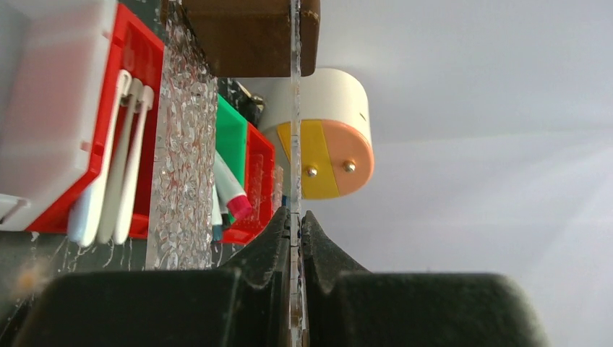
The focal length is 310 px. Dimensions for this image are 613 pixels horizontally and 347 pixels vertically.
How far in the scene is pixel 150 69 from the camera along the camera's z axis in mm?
320

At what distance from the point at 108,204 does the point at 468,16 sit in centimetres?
56.8

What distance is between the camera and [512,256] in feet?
2.642

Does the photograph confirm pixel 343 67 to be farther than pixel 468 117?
No

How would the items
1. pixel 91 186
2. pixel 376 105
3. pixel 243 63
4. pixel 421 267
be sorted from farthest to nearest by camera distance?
pixel 421 267 > pixel 376 105 > pixel 91 186 > pixel 243 63

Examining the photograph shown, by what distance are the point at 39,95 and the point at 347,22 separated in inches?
16.77

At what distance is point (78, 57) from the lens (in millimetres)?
218

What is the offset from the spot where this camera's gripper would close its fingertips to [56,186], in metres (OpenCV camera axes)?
(-0.157, -0.011, 0.053)

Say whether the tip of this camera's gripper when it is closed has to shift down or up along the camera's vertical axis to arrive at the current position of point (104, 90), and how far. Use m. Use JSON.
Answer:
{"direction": "up", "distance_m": 0.081}

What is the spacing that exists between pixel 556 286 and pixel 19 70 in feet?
3.489

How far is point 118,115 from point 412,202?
2.597 feet

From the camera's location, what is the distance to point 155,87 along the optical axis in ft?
1.144

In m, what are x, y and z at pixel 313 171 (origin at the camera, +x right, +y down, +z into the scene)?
(0.024, -0.009, 0.608)

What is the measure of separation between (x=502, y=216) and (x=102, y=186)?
3.018ft

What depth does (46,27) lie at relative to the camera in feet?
0.780

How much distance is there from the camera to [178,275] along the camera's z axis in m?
0.033

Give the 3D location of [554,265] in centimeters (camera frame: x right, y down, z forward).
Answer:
(64.1, 22.5, 77.8)

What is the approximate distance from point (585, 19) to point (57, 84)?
0.726 metres

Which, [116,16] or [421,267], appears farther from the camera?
[421,267]

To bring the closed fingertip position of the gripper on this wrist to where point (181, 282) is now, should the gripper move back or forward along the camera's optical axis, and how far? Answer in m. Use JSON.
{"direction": "back", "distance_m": 0.117}

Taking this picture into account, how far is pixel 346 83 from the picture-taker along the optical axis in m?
0.612

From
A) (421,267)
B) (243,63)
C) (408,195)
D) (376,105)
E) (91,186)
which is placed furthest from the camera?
(408,195)

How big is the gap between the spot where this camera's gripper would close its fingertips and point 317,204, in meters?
0.823

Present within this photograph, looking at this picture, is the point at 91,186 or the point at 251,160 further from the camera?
the point at 251,160

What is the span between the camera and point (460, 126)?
2.847 ft

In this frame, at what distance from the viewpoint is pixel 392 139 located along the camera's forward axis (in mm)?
953

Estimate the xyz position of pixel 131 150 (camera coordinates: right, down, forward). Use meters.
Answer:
(-0.165, -0.026, 0.302)
